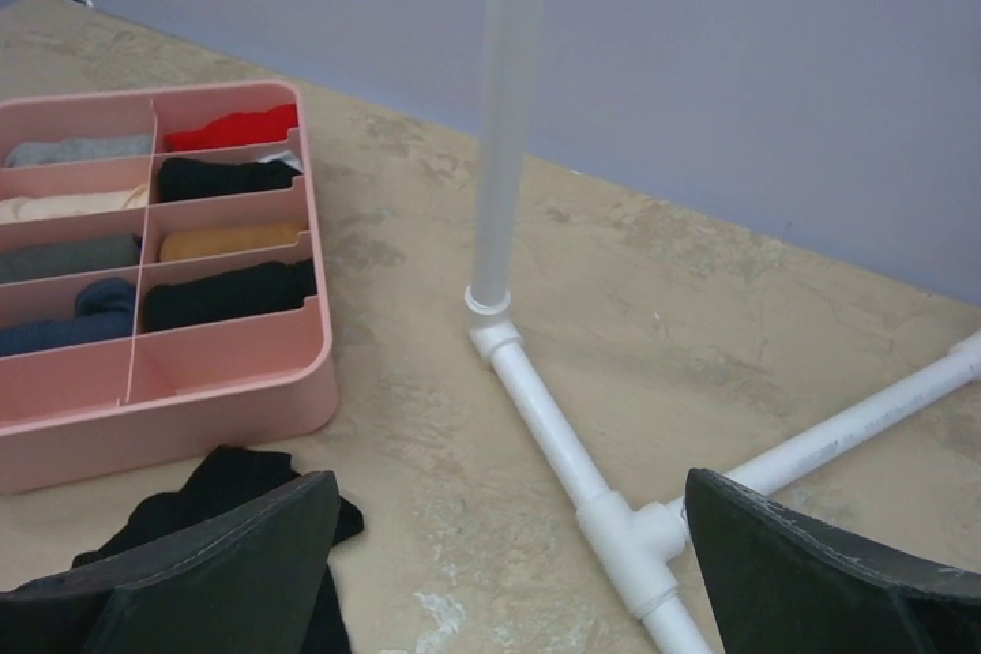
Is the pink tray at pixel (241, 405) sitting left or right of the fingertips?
From what I can see, left.
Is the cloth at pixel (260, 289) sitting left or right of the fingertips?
From what I can see, left.
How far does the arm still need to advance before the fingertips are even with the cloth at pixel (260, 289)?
22.7 cm forward.
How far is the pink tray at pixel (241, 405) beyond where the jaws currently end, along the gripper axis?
About 14.5 cm.
